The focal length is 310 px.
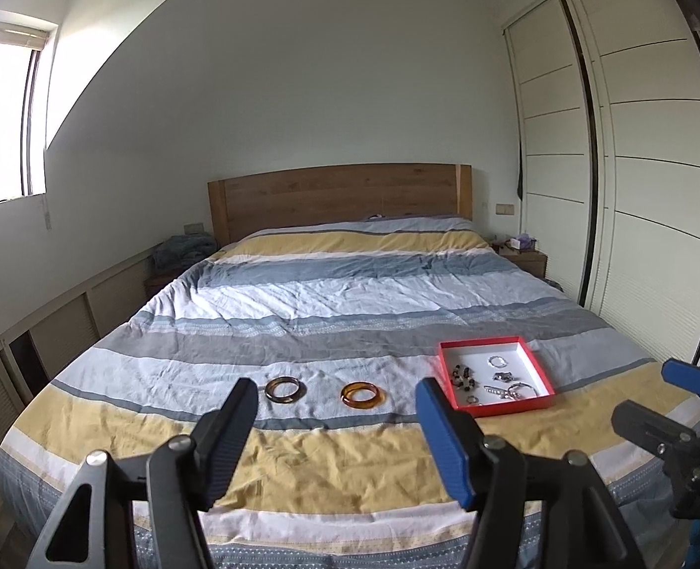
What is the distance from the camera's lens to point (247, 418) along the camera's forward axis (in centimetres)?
9.9

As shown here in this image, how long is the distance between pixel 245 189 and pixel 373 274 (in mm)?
1239

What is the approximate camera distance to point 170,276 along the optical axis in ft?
5.757

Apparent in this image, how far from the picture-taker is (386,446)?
0.434 m

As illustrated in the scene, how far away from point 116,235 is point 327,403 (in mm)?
1736

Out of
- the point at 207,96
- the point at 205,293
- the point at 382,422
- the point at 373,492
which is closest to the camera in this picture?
the point at 373,492

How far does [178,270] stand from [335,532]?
1.916 m

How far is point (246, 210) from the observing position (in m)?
2.006

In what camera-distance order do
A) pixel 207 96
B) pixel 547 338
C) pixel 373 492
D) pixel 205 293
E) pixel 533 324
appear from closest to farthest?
pixel 373 492 < pixel 547 338 < pixel 533 324 < pixel 205 293 < pixel 207 96

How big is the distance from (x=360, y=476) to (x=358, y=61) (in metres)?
2.328

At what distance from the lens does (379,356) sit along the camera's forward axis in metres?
0.678

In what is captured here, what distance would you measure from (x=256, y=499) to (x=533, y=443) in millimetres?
447

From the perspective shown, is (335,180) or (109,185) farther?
(335,180)

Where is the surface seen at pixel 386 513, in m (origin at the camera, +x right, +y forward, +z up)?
(0.051, 0.315, -0.297)

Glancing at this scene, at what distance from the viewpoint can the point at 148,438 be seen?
1.355ft

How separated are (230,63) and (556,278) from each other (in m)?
2.774

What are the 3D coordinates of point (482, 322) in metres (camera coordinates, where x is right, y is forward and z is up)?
(0.380, 0.814, -0.103)

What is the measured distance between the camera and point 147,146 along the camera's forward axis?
1683mm

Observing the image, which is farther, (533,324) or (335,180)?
(335,180)

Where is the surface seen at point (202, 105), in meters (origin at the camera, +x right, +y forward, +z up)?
(-1.060, 1.772, 1.333)

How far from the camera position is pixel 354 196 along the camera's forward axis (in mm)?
2008

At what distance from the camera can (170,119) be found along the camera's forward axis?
177.1cm

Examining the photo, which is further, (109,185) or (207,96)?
(207,96)
